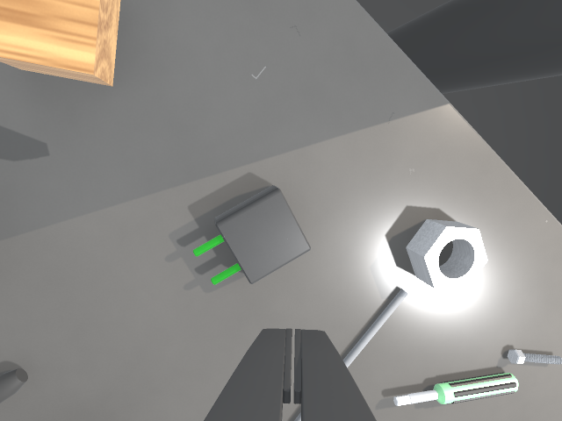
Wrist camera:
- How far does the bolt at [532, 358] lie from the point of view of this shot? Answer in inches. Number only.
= 11.0
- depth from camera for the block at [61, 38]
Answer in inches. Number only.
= 5.9
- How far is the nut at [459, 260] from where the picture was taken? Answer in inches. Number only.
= 9.7
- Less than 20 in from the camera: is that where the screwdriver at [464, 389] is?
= yes
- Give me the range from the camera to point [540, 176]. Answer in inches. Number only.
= 44.7
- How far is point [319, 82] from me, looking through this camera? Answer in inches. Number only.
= 8.5
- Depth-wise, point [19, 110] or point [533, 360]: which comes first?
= point [19, 110]
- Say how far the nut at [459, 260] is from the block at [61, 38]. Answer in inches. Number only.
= 9.5
